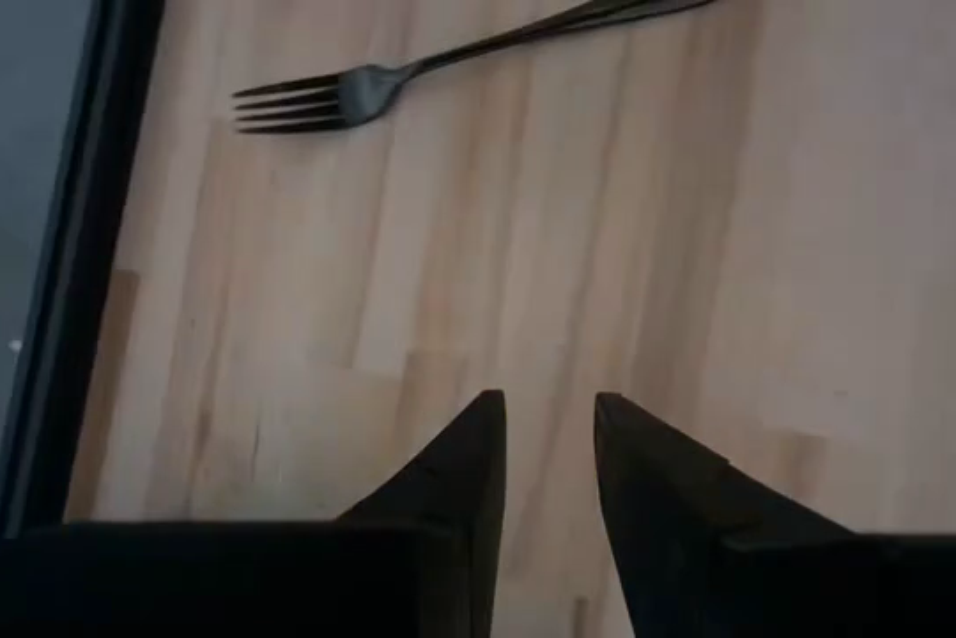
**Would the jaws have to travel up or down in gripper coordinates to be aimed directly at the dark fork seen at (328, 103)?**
up

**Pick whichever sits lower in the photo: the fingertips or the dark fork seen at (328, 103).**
the fingertips

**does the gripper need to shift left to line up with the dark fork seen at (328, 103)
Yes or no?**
yes

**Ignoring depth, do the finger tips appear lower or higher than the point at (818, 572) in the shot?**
higher

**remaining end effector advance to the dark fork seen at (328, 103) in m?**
0.174

